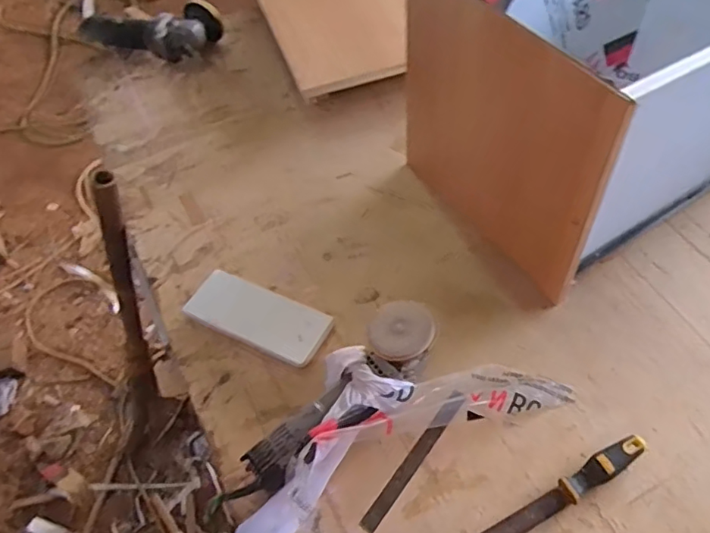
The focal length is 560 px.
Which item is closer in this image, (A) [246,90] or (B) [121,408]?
(A) [246,90]

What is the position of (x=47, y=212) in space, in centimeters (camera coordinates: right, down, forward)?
(-112.1, -19.4, 231.7)

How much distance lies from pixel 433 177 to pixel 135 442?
1.248 m

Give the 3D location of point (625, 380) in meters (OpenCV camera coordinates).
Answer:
(0.354, 0.150, 0.679)

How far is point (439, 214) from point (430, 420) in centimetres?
35.6

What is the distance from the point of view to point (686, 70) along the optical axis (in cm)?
55.9

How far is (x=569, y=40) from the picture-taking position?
92.2 centimetres

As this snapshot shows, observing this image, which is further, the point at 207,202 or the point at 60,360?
the point at 60,360

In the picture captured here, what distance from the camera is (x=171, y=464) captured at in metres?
1.649

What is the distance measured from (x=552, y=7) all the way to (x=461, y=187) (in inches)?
12.62

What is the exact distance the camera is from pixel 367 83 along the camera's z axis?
106.7 centimetres

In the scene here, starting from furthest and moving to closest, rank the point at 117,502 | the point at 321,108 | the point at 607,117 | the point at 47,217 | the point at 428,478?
the point at 47,217
the point at 117,502
the point at 321,108
the point at 428,478
the point at 607,117

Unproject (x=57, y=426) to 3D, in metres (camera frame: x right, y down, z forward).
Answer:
(-0.847, 0.472, 1.775)

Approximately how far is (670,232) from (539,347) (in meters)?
0.300

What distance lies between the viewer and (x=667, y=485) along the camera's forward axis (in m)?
0.592

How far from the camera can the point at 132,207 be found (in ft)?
3.195

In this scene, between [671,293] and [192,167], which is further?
[192,167]

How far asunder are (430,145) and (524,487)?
510 millimetres

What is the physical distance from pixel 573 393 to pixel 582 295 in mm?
161

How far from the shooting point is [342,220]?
2.972 ft

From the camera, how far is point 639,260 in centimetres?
78.8

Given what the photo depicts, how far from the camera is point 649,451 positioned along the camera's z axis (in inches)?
23.89

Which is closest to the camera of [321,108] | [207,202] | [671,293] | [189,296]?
[671,293]
